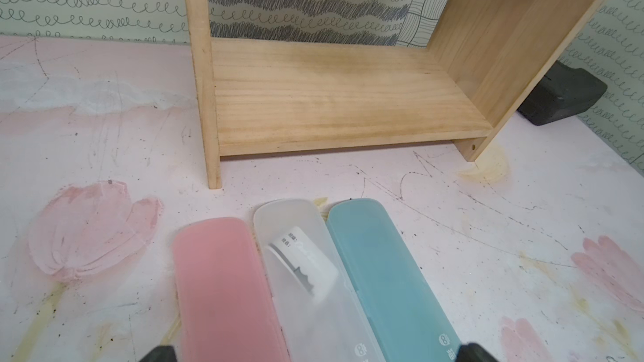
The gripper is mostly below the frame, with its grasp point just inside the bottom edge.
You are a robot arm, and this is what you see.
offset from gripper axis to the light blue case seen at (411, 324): Right: 88 millimetres, then down: 138 millimetres.
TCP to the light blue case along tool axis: 131 millimetres.
